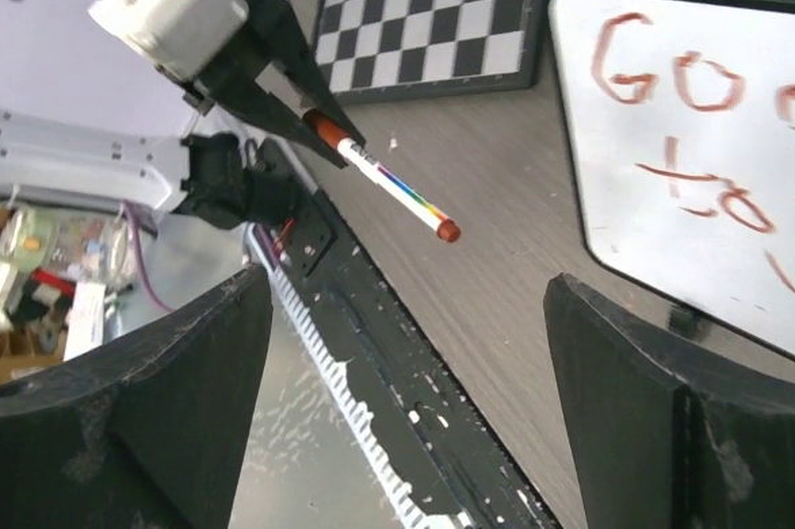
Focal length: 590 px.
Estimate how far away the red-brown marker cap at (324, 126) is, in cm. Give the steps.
Actual span ~ 2.7 cm
Edge pixels: (308, 111), (340, 141)
Span in pixels = sqrt((340 - 308)**2 + (141 - 111)**2) = 44 px
Depth = focal length * actual span / span in pixels = 590 * 2.7 / 44 = 36.2 cm
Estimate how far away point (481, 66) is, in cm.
51.2
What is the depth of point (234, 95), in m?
0.297
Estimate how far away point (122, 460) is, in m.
0.074
